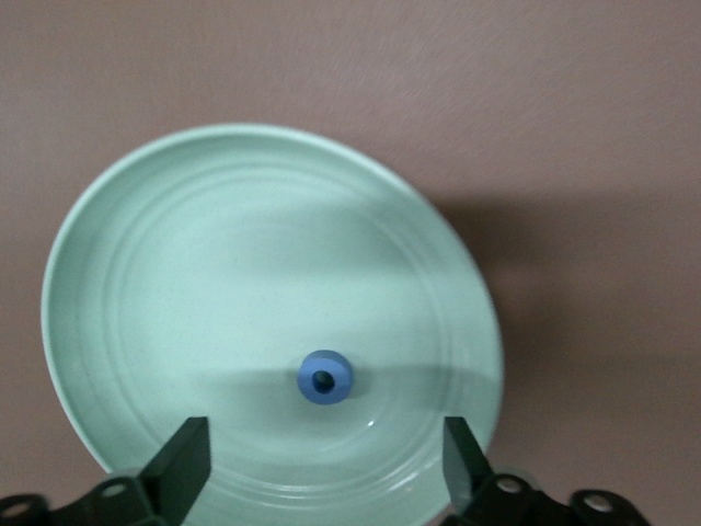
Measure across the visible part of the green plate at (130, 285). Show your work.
Real size ≈ 19.1 cm
Opposite edges: (42, 325), (497, 325)
Size in the image = 497 - 42 = 455 px
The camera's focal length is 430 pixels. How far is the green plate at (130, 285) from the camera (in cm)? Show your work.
Depth = focal length * real size / size in the image = 430 * 19.1 / 455 = 18.1 cm
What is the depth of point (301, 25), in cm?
16.3
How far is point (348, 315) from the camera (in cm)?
18.6
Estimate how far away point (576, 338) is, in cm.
17.9
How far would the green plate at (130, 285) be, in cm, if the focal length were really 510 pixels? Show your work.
Depth = focal length * real size / size in the image = 510 * 19.1 / 455 = 21.4 cm
